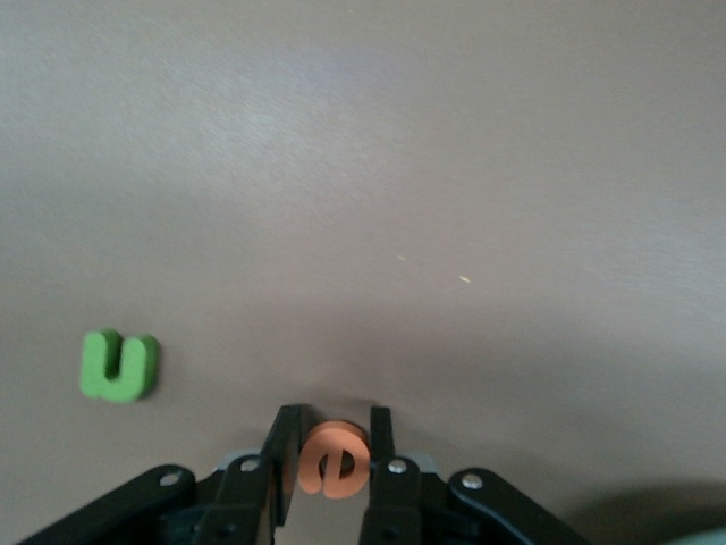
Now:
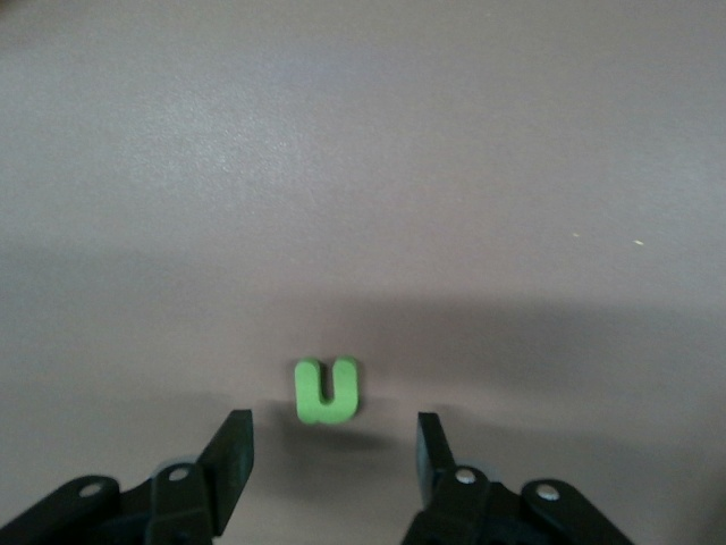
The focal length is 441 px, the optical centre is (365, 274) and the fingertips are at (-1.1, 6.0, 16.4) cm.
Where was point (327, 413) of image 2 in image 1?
[110, 389]
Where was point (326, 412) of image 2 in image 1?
[109, 388]
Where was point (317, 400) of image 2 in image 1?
[101, 374]
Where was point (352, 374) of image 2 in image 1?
[142, 353]
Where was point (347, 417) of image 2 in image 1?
[129, 397]
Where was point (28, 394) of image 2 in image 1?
out of view
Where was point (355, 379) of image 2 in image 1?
[144, 360]
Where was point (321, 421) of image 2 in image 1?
[102, 396]
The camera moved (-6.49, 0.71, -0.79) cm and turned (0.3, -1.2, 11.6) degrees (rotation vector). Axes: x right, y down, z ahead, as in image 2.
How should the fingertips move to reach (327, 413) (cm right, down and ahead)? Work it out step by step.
Same point in image 1: (110, 389)
Lens distortion: small
Corrected for the turn = (110, 389) rotated by (-0.3, 1.2, -11.6) degrees = (150, 438)
Parallax in x = 150 - 327 = -177 px
Pixels from centre = 150 - 365 = -215 px
Depth = (focal length × move right - pixels from centre × move ahead) / parallax = (441 × (-6.49) - (-215) × (-0.79)) / (-177) = (-2862.09 - 169.85) / (-177) = -3031.94 / (-177) = 17.1 cm
Right of the camera = (x - centre x) × depth / focal length = (327 - 365) × 17.1 / 441 = -1.5 cm
Down from the camera = (y - centre y) × depth / focal length = (413 - 274) × 17.1 / 441 = 5.4 cm
From the fingertips = (right, down, depth) - fingertips = (-1.5, 5.4, 17.1) - (-1.1, 6.0, 16.4) = (-0.4, -0.6, 0.7) cm
Between the fingers? maybe
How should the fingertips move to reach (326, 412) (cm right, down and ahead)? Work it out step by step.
Same point in image 1: (109, 388)
Lens distortion: small
Corrected for the turn = (109, 388) rotated by (-0.3, 1.2, -11.6) degrees = (149, 437)
Parallax in x = 149 - 326 = -177 px
Pixels from centre = 149 - 365 = -216 px
Depth = (focal length × move right - pixels from centre × move ahead) / parallax = (441 × (-6.49) - (-216) × (-0.79)) / (-177) = (-2862.09 - 170.64) / (-177) = -3032.73 / (-177) = 17.1 cm
Right of the camera = (x - centre x) × depth / focal length = (326 - 365) × 17.1 / 441 = -1.5 cm
Down from the camera = (y - centre y) × depth / focal length = (412 - 274) × 17.1 / 441 = 5.4 cm
From the fingertips = (right, down, depth) - fingertips = (-1.5, 5.4, 17.1) - (-1.1, 6.0, 16.4) = (-0.4, -0.6, 0.7) cm
Between the fingers? maybe
